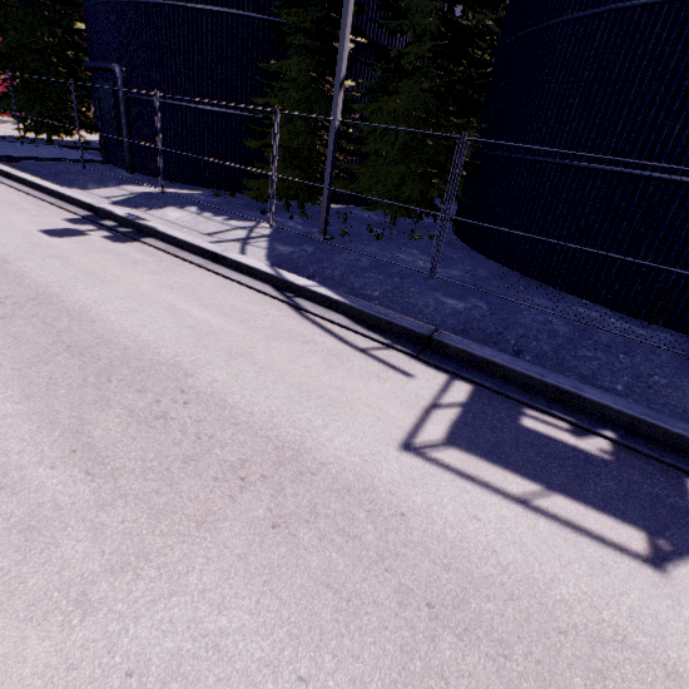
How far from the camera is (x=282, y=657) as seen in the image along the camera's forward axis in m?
2.47

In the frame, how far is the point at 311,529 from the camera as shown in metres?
3.27

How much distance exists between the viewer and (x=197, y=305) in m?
6.74

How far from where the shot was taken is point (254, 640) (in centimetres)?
253

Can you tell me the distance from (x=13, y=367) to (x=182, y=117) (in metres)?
14.7

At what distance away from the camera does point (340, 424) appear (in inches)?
177

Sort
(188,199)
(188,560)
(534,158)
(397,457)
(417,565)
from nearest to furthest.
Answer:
(188,560), (417,565), (397,457), (534,158), (188,199)

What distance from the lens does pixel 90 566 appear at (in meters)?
2.80

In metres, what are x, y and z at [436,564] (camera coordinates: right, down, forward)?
(0.72, 1.70, 3.14)

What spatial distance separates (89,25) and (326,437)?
72.5 ft

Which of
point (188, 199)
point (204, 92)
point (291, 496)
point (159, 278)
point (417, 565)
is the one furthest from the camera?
point (204, 92)

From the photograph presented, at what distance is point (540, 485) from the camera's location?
4047mm

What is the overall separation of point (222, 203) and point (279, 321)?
31.3 feet

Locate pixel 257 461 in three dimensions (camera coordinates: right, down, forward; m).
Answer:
(-0.82, 1.10, 3.84)

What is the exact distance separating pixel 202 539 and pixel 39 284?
19.0 feet

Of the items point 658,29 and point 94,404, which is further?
point 658,29

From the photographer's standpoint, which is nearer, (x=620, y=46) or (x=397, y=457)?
(x=397, y=457)

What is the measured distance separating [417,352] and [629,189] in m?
6.75

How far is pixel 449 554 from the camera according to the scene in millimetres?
3227

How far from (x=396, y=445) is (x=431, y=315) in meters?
4.09

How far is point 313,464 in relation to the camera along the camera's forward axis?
12.8 ft

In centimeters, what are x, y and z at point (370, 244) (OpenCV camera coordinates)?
(78, -297, 1182)
